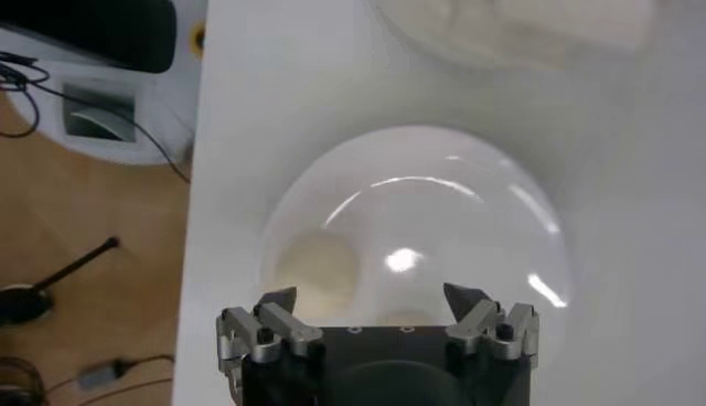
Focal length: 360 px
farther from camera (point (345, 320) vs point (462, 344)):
Point (345, 320)
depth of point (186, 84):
829mm
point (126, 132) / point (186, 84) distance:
185mm
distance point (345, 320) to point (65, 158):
1116mm
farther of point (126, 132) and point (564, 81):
Point (126, 132)
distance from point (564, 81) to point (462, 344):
334mm
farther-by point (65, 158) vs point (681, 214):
678mm
